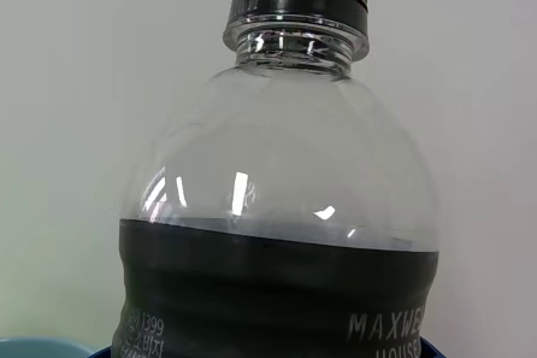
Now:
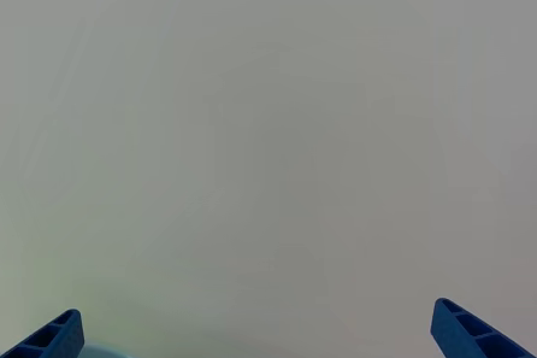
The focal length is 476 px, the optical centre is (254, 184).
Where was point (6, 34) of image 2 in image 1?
out of view
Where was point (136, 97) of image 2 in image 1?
[80, 77]
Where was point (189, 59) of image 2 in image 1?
[135, 35]
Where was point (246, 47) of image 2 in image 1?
[193, 21]
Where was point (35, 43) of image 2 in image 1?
out of view
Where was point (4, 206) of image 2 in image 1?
out of view
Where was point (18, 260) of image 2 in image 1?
out of view
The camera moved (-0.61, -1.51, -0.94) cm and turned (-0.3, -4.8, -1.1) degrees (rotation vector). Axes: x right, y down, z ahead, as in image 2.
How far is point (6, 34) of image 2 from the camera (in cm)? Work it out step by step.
In image 1: out of view, so can't triangulate
Depth ≈ 39.9 cm
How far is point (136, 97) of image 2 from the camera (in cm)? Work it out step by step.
In image 1: (80, 77)
Lens distortion: small
With the camera's turn undone = (80, 77) rotated by (0.3, 4.8, 1.1) degrees = (126, 74)
Disparity in y = 74 − 97 = -23 px
Pixels from centre = 74 − 184 = -110 px
Depth = (focal length × move down − pixels from centre × move ahead) ÷ disparity = (476 × (-1.51) − (-110) × (-0.94)) ÷ (-23) = (-718.76 − 103.4) ÷ (-23) = -822.16 ÷ (-23) = 35.7 cm
